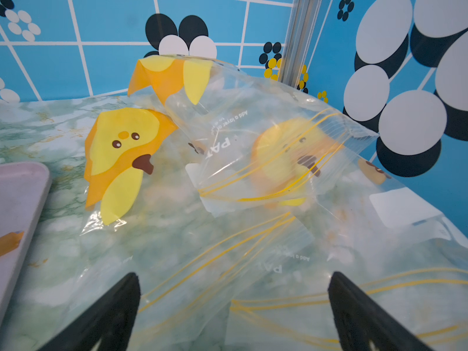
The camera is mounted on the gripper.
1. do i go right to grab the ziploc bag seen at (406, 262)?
yes
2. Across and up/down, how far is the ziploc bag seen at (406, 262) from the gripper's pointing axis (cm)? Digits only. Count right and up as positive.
[17.0, -7.0]
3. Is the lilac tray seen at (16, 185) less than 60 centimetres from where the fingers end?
yes
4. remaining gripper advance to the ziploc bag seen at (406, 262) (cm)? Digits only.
7.2
